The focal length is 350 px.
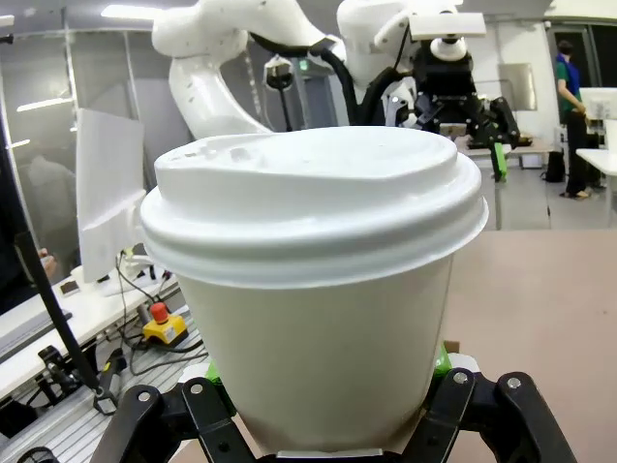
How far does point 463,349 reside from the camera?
1.202ft

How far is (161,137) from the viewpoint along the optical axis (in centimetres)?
325.9

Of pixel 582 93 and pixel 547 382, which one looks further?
pixel 582 93

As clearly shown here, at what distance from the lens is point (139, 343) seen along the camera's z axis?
77.4cm

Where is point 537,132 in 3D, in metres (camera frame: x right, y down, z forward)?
(3.632, -1.601, 4.626)

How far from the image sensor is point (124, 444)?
0.230 feet

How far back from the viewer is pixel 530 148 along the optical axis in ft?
5.087

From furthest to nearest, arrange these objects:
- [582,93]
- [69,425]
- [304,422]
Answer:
1. [582,93]
2. [69,425]
3. [304,422]

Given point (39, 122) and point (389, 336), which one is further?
point (39, 122)

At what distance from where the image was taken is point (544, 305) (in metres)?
0.394

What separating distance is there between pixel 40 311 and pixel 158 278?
1.322 ft

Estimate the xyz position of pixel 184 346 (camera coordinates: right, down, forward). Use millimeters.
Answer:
(-287, 264, 750)

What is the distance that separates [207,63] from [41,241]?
8.040 feet

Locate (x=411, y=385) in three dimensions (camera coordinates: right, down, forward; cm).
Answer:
(2.7, 4.0, 8.4)

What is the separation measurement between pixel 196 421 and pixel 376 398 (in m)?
0.050

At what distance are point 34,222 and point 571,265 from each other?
3.037 metres

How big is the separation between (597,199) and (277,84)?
3.387 m

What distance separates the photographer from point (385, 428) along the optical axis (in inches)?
3.47

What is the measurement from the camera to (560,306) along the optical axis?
0.380 meters

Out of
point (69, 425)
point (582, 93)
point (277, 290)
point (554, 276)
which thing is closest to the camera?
point (277, 290)

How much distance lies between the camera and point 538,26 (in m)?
4.020

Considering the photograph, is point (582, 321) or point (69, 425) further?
point (69, 425)

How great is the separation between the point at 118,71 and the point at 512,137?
11.219 feet
